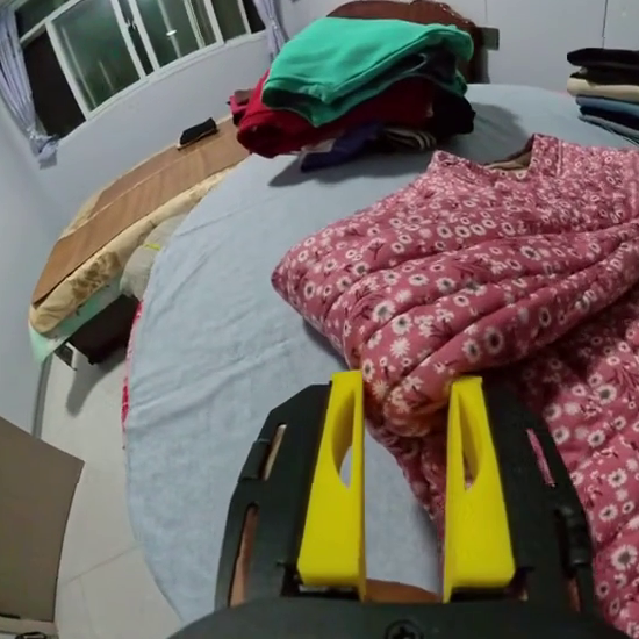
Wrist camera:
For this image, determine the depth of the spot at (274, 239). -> About 47 cm.
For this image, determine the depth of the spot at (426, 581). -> About 16 cm.
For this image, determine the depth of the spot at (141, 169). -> About 269 cm.
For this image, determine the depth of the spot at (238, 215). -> About 56 cm.
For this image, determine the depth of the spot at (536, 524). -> About 5 cm.
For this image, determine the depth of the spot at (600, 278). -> About 19 cm.
